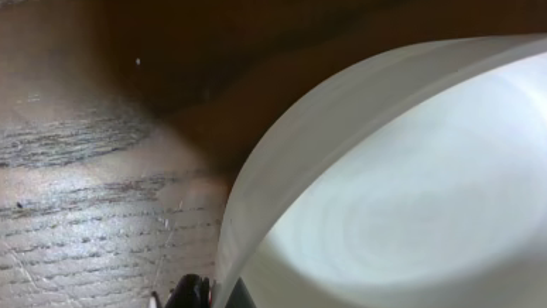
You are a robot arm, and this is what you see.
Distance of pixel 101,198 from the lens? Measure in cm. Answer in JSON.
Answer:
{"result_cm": 11.1}
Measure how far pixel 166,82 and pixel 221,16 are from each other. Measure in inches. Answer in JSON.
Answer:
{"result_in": 0.8}
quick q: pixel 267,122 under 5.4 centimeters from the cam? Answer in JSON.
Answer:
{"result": false}
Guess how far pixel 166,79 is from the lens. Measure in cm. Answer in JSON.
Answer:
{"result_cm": 10.1}
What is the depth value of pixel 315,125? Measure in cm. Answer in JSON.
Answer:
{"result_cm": 10.9}
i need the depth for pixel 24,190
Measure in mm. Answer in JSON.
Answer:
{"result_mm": 106}
